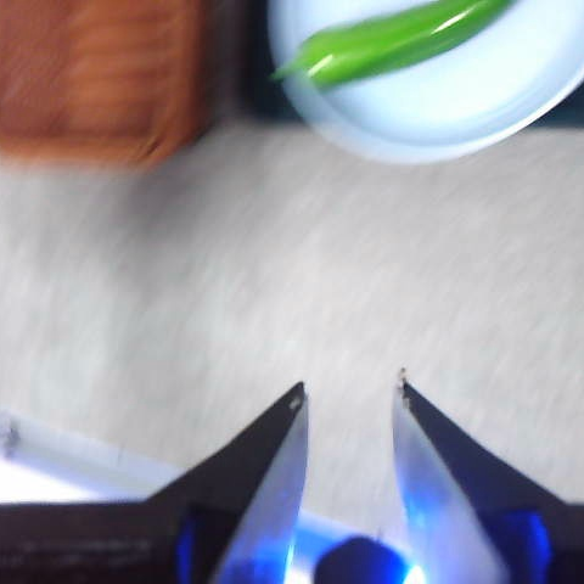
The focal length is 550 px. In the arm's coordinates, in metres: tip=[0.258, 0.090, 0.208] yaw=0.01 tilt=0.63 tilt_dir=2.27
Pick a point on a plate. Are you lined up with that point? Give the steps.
Plate: at (448, 106)
Spot straight below the gripper: (493, 371)
Offset right in the picture ≈ -0.020 m
Offset up in the picture ≈ 0.151 m
Picture right, in the arm's axes = (cos(yaw), sin(yaw)) = (cos(0.01), sin(0.01)) = (1.000, 0.010)
Picture up, in the arm's axes = (-sin(yaw), cos(yaw)) = (-0.010, 1.000)
Move = offset right · picture right + offset up · picture up = -0.020 · (1.000, 0.010) + 0.151 · (-0.010, 1.000) = (-0.022, 0.151) m
New position = tip + move = (0.258, 0.090) + (-0.022, 0.151) = (0.236, 0.241) m
Distance to move = √((-0.022)² + 0.151²) = 0.153 m
Lined up (within 0.02 m)? 0.153 ≥ 0.02, so no
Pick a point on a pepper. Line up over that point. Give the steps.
Pepper: at (378, 45)
Spot straight below the gripper: (493, 371)
Offset right in the picture ≈ -0.050 m
Offset up in the picture ≈ 0.176 m
Picture right, in the arm's axes = (cos(yaw), sin(yaw)) = (cos(0.01), sin(0.01)) = (1.000, 0.010)
Picture up, in the arm's axes = (-sin(yaw), cos(yaw)) = (-0.010, 1.000)
Move = offset right · picture right + offset up · picture up = -0.050 · (1.000, 0.010) + 0.176 · (-0.010, 1.000) = (-0.052, 0.175) m
New position = tip + move = (0.258, 0.090) + (-0.052, 0.175) = (0.206, 0.265) m
Distance to move = √((-0.052)² + 0.175²) = 0.183 m
Lined up before the move (within 0.02 m)? 0.183 ≥ 0.02, so no
